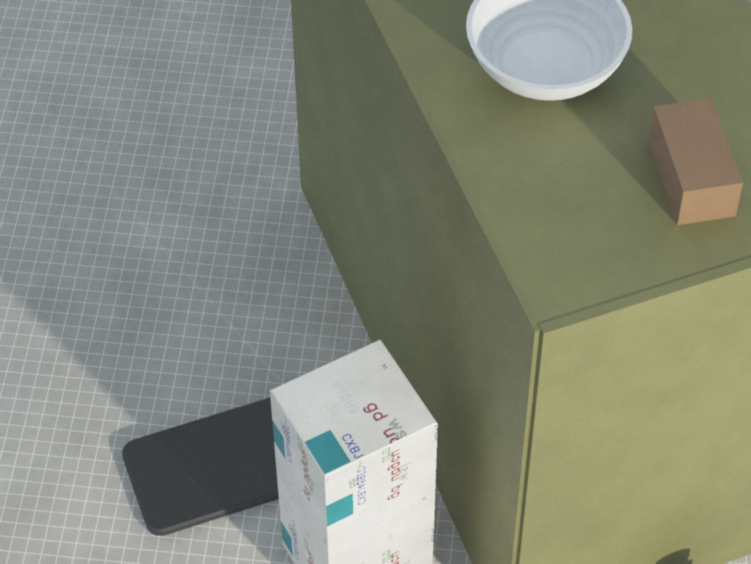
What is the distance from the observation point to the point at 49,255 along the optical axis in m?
1.529

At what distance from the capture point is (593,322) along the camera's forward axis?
107.5 centimetres

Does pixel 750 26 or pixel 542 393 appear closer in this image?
pixel 542 393

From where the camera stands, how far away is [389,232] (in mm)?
1322

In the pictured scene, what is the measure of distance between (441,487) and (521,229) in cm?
33.8

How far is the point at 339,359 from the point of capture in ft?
4.085

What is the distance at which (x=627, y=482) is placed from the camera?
1231 millimetres

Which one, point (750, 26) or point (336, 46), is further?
point (336, 46)

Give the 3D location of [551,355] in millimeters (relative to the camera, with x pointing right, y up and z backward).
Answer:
(92, -39, -1085)

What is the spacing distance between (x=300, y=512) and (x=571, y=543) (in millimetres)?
170

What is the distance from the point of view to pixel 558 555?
1275 mm

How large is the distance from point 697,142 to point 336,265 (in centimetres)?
46.8

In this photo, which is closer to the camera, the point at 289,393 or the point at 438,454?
the point at 289,393

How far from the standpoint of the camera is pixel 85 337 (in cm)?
148.5

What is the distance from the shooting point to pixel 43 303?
150.3cm

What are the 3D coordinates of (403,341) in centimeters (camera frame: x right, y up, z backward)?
(1.9, -3.9, -137.7)

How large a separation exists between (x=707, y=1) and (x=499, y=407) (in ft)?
0.869
